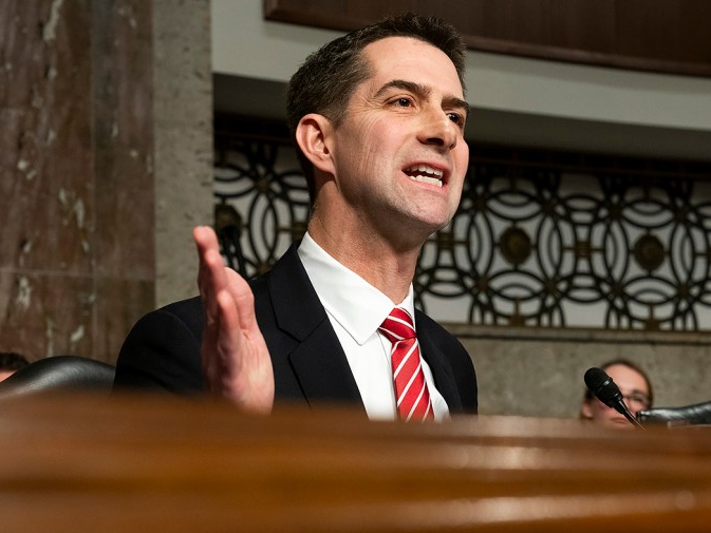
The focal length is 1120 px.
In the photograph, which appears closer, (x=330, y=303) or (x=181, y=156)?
(x=330, y=303)

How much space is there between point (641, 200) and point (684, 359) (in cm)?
100

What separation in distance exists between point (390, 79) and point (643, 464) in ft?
6.10

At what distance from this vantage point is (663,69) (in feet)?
19.4

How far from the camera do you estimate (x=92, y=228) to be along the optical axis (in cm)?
406

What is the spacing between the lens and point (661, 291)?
6664 millimetres

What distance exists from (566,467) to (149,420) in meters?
0.14

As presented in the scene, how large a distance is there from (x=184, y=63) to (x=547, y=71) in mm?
2103

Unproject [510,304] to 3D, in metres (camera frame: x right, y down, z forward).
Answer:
(0.90, 0.22, 6.45)

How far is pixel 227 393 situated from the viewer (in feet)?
3.83

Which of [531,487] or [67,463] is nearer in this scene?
[67,463]

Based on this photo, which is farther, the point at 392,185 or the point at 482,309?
the point at 482,309

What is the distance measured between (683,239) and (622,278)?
19.1 inches

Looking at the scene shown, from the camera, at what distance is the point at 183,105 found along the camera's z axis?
4.54 meters

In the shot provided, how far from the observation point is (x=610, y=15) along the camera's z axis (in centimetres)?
597

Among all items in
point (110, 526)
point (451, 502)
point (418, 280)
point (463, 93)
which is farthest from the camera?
point (418, 280)

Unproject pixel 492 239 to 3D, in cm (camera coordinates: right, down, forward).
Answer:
(80, -16, 646)

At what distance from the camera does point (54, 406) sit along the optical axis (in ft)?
1.05

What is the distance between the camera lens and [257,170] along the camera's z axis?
5.98 meters

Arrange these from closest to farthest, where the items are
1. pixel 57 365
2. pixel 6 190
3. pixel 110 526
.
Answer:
pixel 110 526
pixel 57 365
pixel 6 190

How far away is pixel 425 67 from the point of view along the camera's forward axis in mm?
2239

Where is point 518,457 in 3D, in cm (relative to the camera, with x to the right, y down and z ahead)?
(5, 6, 36)

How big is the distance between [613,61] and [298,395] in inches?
179
